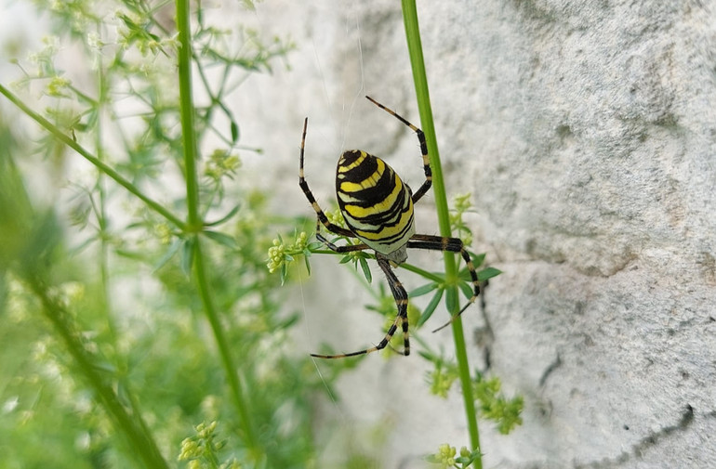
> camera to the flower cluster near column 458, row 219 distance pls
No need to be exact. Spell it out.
five inches
